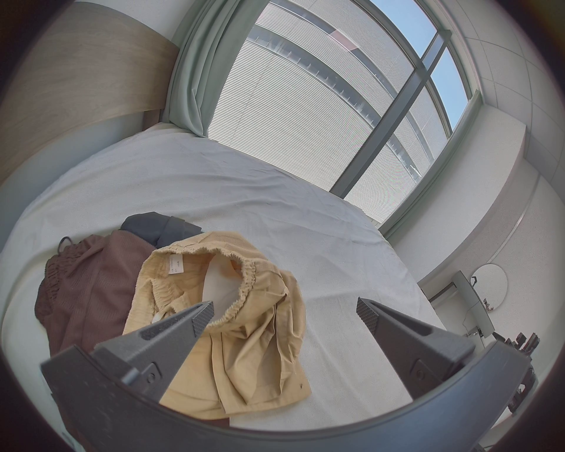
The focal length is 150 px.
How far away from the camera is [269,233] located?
17.83 inches

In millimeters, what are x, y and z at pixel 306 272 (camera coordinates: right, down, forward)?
(68, 129, 412)

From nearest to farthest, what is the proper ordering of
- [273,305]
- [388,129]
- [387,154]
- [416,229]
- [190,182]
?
1. [273,305]
2. [190,182]
3. [388,129]
4. [387,154]
5. [416,229]

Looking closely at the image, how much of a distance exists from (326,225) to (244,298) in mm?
634

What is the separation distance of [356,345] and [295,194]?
0.72 meters

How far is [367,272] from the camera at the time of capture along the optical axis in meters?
0.59

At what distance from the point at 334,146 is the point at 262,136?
2.069 feet

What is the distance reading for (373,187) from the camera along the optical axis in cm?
146.9

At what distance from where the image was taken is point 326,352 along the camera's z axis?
0.26 meters

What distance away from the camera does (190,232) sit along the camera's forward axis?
262mm

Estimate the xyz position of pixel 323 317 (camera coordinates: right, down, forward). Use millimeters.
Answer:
(99, 217, 324)

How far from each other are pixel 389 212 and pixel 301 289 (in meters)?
2.05

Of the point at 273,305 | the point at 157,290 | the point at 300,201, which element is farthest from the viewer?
the point at 300,201

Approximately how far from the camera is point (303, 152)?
116.9cm

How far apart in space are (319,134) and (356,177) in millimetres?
539

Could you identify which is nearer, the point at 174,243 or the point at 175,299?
the point at 175,299

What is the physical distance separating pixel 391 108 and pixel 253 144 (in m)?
1.32

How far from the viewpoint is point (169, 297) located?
15.4cm

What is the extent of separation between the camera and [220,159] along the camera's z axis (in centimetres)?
68.7

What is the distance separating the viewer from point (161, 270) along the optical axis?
18.0 centimetres

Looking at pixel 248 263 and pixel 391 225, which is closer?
pixel 248 263

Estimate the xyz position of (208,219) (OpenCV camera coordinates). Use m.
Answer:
(-0.188, -0.019, 0.364)
